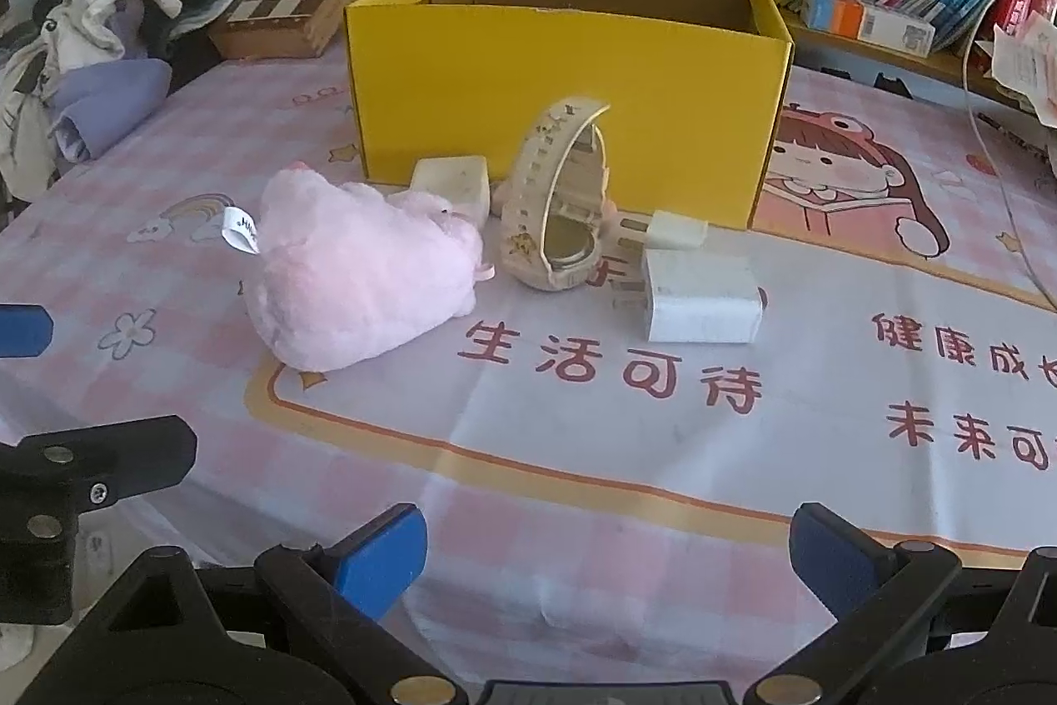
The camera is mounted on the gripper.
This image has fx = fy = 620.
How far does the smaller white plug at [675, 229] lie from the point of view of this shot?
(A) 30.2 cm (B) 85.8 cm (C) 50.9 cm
A
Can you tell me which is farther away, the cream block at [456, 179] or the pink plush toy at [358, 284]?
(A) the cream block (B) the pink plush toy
A
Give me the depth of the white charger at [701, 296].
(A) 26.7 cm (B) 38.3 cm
A
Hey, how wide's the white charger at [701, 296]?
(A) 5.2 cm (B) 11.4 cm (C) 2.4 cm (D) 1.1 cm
A
